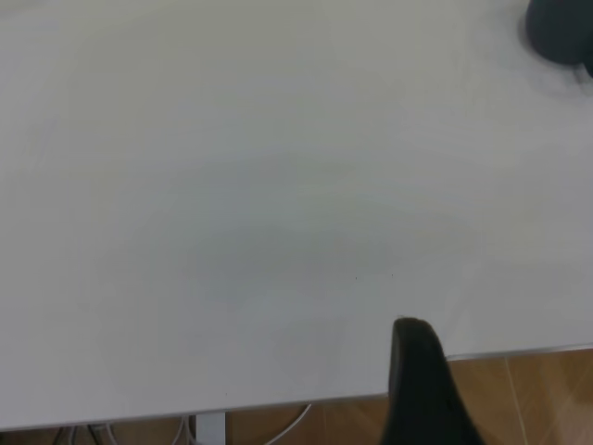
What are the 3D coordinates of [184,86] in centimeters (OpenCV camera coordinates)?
(-12.2, -14.7, 58.8)

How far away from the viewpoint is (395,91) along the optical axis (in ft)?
1.901

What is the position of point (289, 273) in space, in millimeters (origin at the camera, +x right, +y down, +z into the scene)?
(-12, 39, 499)

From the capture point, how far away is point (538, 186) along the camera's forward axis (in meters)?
0.530

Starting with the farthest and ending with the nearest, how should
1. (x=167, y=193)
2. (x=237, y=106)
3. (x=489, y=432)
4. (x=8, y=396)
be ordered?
(x=489, y=432), (x=237, y=106), (x=167, y=193), (x=8, y=396)

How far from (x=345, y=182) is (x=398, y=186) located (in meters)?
0.051

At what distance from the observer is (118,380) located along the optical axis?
464mm

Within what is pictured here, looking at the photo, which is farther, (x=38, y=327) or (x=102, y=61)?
(x=102, y=61)

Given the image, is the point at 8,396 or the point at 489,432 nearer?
the point at 8,396

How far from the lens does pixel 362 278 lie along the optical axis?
496 mm

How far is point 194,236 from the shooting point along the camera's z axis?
0.516 metres

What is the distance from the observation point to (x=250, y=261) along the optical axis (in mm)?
505

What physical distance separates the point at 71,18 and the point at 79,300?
33.0cm

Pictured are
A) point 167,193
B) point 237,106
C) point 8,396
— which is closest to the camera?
point 8,396

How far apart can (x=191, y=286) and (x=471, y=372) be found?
3.983 ft

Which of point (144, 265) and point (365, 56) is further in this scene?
point (365, 56)

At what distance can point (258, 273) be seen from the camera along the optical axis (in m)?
0.500

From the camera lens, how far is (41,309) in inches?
19.31

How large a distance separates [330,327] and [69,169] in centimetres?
29.2

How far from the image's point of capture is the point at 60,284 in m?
0.500

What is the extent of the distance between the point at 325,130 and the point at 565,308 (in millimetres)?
270

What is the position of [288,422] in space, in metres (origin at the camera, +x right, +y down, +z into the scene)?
(-0.036, 0.490, 1.446)

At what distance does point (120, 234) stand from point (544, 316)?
0.376 meters
